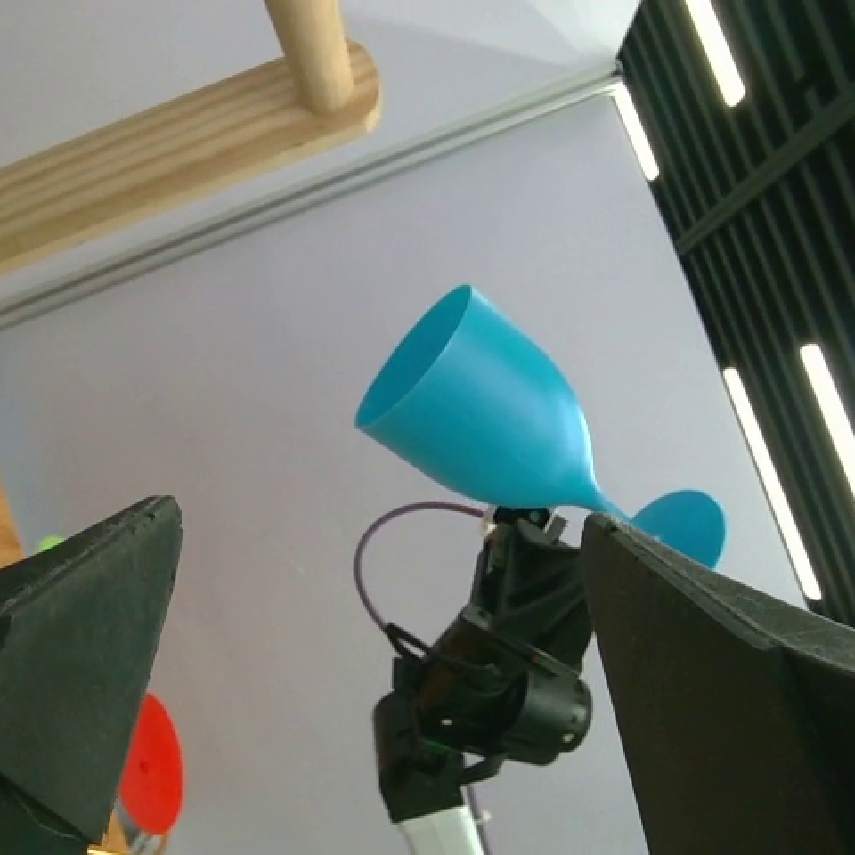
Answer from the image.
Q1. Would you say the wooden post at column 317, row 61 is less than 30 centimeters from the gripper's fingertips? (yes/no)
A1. Yes.

